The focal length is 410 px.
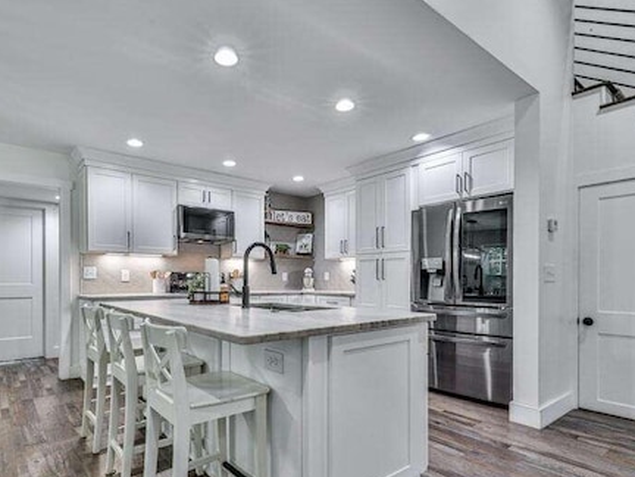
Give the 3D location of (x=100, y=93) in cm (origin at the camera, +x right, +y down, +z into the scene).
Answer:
(-161, -106, 301)

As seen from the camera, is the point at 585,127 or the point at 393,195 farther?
the point at 393,195

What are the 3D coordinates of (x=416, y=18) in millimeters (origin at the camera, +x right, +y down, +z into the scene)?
(496, -1102, 2135)

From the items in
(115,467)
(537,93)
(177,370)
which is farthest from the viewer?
(537,93)

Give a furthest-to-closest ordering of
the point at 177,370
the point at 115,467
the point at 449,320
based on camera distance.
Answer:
the point at 449,320 > the point at 115,467 > the point at 177,370

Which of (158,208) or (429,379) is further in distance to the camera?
(158,208)

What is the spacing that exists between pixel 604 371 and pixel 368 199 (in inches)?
109

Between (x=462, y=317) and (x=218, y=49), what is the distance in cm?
285

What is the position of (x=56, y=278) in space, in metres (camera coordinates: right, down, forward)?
(-3.62, 0.57, 5.46)

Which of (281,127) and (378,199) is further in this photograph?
(378,199)

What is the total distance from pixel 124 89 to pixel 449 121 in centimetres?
264

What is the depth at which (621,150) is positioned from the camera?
10.8 ft

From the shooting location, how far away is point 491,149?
12.1 ft

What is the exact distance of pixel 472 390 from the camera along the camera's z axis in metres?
3.51

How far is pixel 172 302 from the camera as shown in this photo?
320 centimetres

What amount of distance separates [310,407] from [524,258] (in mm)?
2239

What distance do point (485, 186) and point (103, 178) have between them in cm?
389

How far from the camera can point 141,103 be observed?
320 cm

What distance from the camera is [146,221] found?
184 inches

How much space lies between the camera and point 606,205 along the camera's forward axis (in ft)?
10.9

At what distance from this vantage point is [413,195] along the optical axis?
432 cm

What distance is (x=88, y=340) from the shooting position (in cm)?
269

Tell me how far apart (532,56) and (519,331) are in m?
1.96
